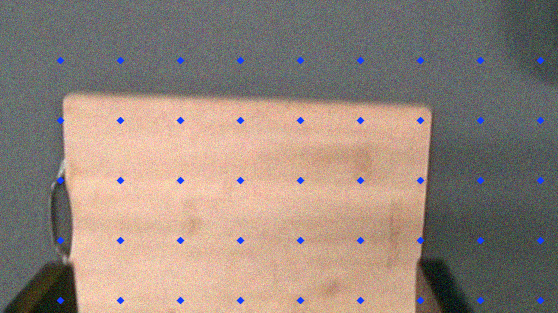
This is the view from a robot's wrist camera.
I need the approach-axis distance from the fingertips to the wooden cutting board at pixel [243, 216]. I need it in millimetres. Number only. 364
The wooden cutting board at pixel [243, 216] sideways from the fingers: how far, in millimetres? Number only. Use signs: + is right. -28
